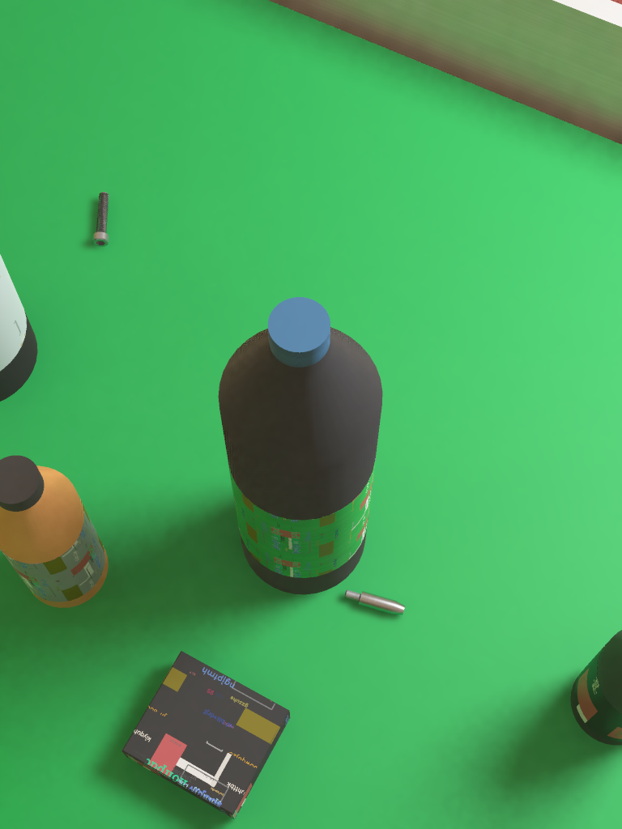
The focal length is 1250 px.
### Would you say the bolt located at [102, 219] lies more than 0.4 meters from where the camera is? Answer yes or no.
yes

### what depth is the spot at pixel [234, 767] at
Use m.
0.787

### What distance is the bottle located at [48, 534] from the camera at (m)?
0.744

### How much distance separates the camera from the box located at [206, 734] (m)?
0.796

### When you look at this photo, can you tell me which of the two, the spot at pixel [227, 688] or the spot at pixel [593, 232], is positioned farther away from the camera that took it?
spot at pixel [593, 232]

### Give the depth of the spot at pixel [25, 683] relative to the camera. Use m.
0.836

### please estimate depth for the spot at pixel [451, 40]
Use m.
1.031

